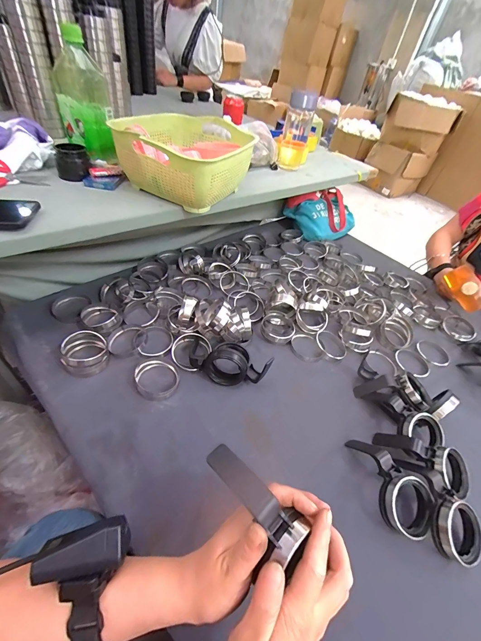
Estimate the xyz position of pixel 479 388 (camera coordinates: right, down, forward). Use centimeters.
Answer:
(49.3, 14.0, 58.6)

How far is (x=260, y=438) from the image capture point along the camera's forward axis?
0.451 metres

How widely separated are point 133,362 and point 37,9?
2.601 ft

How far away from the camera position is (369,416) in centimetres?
50.4

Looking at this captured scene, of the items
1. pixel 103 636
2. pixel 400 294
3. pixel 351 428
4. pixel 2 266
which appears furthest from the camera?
pixel 400 294

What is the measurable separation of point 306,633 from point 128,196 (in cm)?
66.7

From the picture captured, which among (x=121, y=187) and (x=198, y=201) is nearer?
(x=198, y=201)

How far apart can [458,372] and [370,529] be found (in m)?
0.411

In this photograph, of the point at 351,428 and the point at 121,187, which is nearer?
the point at 351,428

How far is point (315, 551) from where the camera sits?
0.723ft

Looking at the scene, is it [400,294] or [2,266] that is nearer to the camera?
[2,266]

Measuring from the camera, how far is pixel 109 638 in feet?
0.760

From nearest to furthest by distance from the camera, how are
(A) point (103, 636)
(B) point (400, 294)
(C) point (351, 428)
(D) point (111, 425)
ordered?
(A) point (103, 636) < (D) point (111, 425) < (C) point (351, 428) < (B) point (400, 294)

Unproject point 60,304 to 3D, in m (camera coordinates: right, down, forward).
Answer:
(-0.368, -0.032, 0.580)

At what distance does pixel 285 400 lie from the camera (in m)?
0.499

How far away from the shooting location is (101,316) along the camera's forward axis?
59.8 centimetres

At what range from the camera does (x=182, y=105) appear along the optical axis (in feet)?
5.147

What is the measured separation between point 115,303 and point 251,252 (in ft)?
1.269

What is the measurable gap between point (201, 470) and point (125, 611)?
0.183m

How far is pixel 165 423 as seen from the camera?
0.439m

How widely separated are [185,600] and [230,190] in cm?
61.4

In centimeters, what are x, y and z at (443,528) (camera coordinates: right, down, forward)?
(26.4, 27.1, 36.9)

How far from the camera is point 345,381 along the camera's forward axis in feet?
1.808
